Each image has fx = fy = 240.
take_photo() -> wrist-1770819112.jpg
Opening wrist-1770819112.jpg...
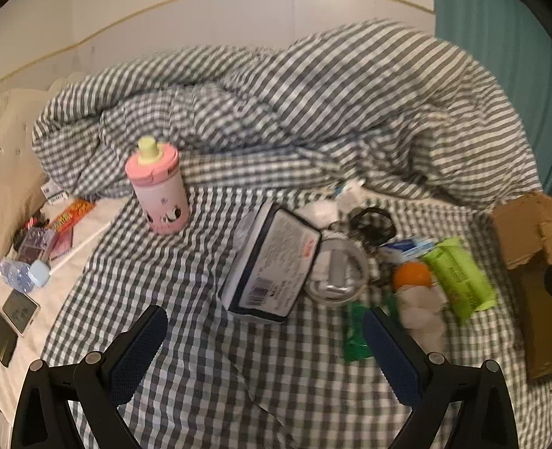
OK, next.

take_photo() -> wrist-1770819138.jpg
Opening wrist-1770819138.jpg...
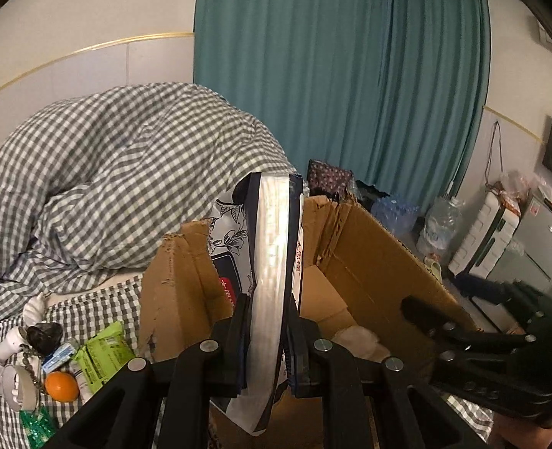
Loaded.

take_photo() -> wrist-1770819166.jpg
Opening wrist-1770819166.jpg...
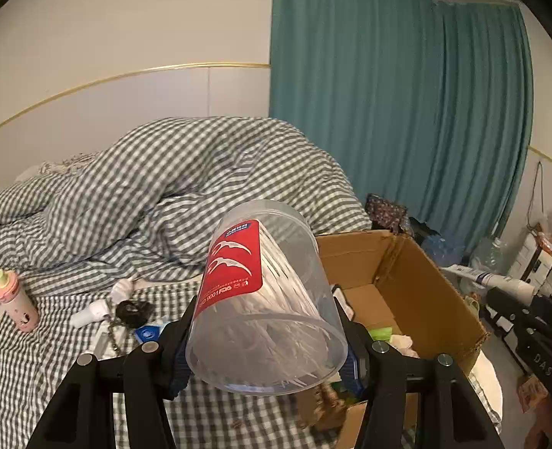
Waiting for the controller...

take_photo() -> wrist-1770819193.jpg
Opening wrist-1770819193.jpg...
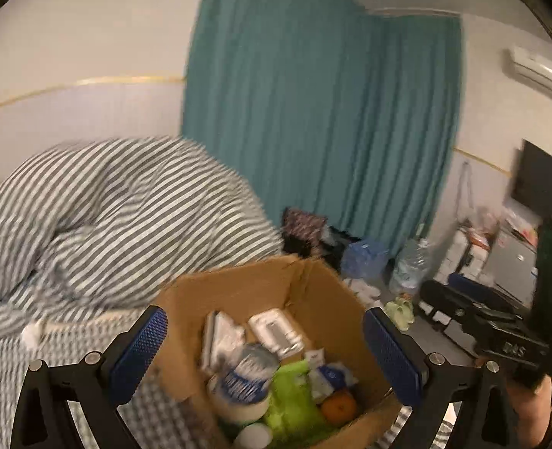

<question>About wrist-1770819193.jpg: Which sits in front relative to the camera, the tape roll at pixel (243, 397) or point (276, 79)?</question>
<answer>The tape roll at pixel (243, 397)</answer>
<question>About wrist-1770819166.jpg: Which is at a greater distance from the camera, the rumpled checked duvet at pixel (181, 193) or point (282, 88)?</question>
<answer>Point (282, 88)</answer>
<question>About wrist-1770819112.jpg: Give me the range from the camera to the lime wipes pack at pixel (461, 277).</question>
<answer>24.8 centimeters</answer>
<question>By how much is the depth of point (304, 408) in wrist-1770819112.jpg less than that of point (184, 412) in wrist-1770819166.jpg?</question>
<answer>6.3 centimeters</answer>
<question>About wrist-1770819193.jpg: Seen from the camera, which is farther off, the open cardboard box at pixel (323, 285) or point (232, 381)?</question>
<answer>The open cardboard box at pixel (323, 285)</answer>
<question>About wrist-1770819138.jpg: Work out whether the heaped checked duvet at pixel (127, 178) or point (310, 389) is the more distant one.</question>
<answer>The heaped checked duvet at pixel (127, 178)</answer>
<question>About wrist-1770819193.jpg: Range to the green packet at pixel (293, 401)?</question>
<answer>26.1 centimeters</answer>
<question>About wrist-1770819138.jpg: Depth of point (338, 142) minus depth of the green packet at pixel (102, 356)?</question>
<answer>165.8 centimeters</answer>
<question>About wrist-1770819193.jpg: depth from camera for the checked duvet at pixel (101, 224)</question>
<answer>34.7 centimeters</answer>
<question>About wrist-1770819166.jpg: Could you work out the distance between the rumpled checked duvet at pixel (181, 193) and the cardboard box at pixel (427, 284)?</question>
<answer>49.9 centimeters</answer>
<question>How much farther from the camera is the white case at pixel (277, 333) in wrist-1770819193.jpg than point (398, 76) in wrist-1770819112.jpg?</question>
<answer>11.8 centimeters</answer>
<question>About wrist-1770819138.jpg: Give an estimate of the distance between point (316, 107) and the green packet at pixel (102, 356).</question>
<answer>178.8 centimeters</answer>
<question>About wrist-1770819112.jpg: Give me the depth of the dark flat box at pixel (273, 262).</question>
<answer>22.7 centimeters</answer>
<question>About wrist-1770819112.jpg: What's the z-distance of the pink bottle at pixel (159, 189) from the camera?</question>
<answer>30.8 centimeters</answer>
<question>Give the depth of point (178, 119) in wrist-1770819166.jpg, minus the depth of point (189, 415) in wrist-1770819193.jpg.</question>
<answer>23.3 centimeters</answer>
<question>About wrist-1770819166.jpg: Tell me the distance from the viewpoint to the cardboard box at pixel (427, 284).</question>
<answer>33.9 centimeters</answer>
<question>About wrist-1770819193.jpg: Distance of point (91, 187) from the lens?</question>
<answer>33.2 centimeters</answer>
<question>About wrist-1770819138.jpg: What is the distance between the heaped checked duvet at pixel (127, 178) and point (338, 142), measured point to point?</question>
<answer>184.3 centimeters</answer>
